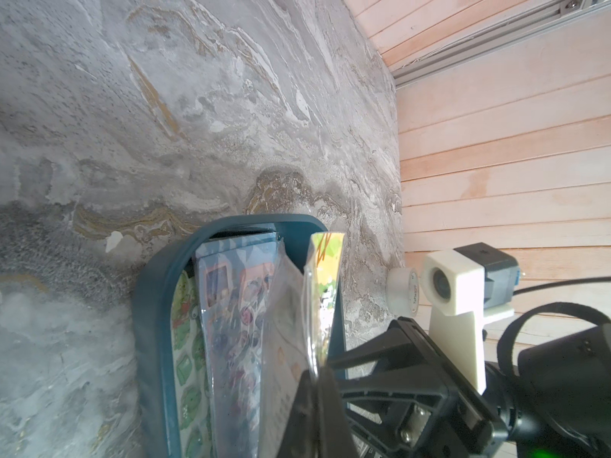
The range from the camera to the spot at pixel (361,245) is 17 in.
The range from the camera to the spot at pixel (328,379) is 3 in.
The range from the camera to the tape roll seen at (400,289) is 20 in.
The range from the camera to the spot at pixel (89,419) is 6 in.
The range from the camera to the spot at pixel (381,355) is 7 in.
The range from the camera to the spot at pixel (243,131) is 10 in.
